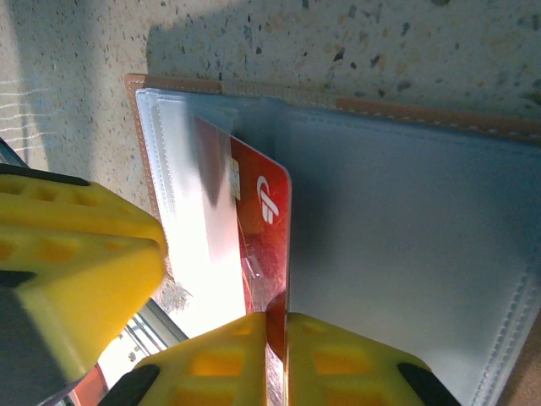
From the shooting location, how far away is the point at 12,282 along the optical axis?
0.074 meters

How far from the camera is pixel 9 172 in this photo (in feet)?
0.372

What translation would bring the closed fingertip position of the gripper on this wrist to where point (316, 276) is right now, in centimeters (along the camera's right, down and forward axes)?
(1.3, -1.3, 1.2)

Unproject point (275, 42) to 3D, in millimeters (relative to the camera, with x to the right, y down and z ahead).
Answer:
(1, -43, 87)

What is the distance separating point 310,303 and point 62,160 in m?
0.255

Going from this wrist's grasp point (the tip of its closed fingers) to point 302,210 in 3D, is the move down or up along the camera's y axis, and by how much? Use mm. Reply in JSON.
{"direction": "up", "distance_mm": 33}

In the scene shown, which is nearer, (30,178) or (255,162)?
(255,162)

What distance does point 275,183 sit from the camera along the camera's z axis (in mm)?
71

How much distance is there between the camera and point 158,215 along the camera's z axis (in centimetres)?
17.3

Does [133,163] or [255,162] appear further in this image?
[133,163]

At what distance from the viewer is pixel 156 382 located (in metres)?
0.058

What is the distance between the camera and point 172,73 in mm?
123

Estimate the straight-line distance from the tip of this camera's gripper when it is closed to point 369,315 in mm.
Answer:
27

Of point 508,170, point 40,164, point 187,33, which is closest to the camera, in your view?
point 508,170

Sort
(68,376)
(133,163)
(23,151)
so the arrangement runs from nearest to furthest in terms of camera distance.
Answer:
(68,376) < (133,163) < (23,151)

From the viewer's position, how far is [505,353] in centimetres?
7.2

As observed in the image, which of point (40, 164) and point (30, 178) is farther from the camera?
point (40, 164)

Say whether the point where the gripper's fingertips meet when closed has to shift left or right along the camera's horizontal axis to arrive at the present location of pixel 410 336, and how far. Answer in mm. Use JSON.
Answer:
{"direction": "right", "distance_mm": 36}

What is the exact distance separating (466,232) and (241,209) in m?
0.056

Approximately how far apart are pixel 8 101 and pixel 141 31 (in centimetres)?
30.5

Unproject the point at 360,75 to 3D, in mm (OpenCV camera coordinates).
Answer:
(20, -29, 74)

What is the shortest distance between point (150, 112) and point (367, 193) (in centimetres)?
10.1

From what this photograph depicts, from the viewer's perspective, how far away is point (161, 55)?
0.407 feet

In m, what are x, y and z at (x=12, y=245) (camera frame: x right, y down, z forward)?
(-0.068, 0.010, 0.085)

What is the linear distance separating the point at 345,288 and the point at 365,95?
0.055 meters

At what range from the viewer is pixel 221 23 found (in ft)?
0.321
